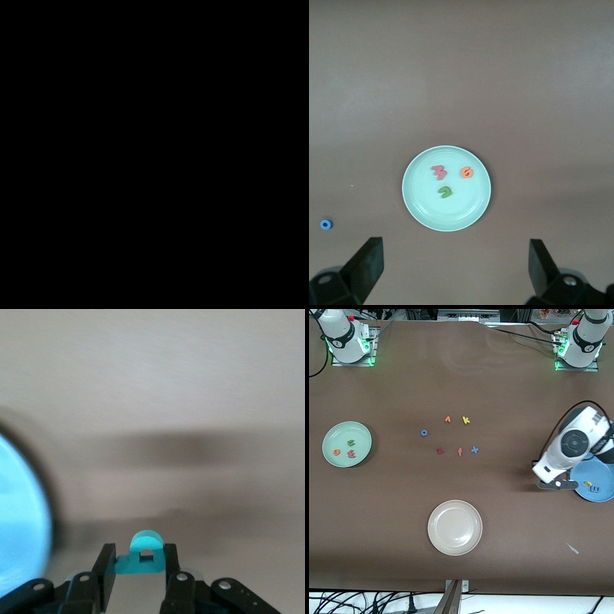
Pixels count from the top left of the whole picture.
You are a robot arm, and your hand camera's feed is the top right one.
- Is the green plate at 459,214's width under 9 cm?
- No
- Tell me how far into the scene the green plate at 459,214 sits, measured from the camera. [cm] Roughly is fine. Reply in plain English.
- Looking through the camera, the green plate at 459,214 is about 58 cm away.
